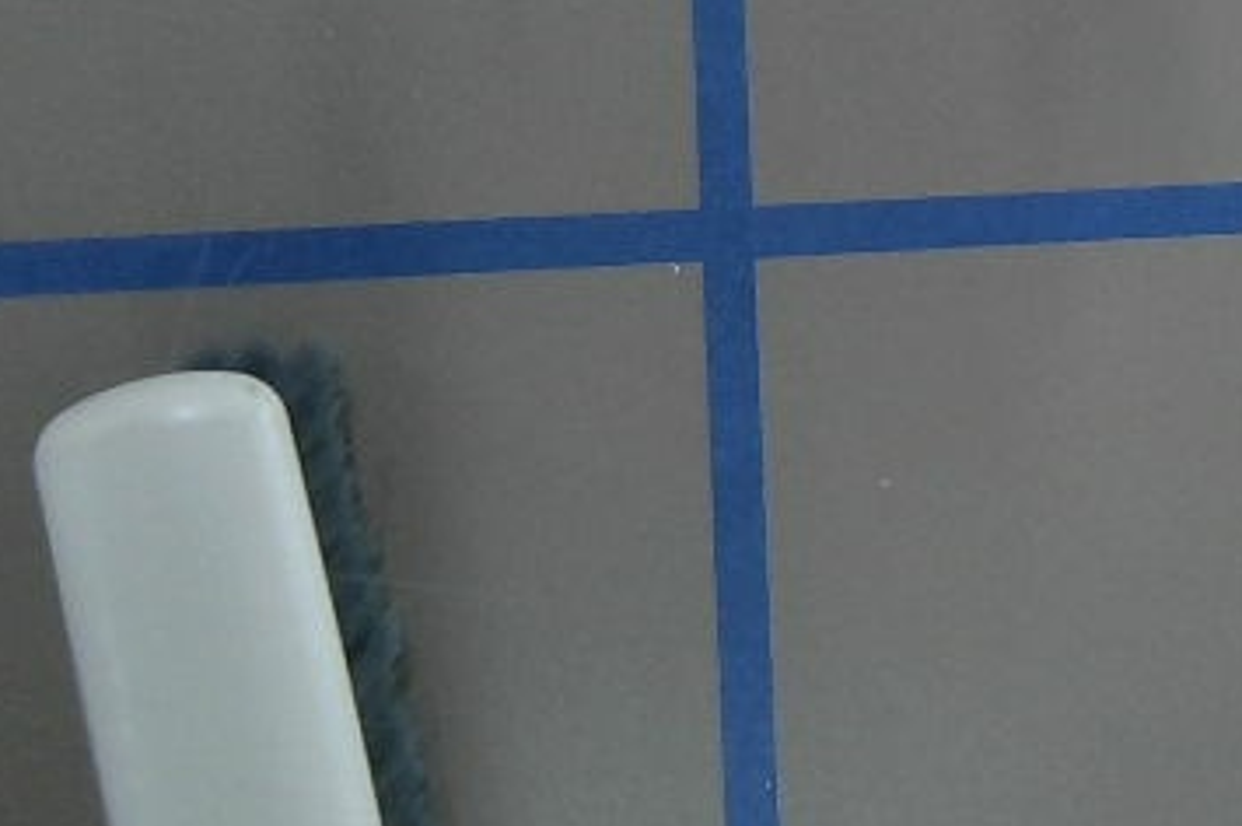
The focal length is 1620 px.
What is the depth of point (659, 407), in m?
0.30
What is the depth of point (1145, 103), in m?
0.31
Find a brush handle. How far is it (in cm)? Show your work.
Position in the image: (211, 673)
Edges: (97, 754), (350, 699)
Span in pixels = √((350 − 97)² + (754 − 699)²) = 259 px
Actual span ≈ 3.7 cm
Depth = focal length × actual span ÷ span in pixels = 1620 × 3.7 ÷ 259 = 23.1 cm
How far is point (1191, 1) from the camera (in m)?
0.31
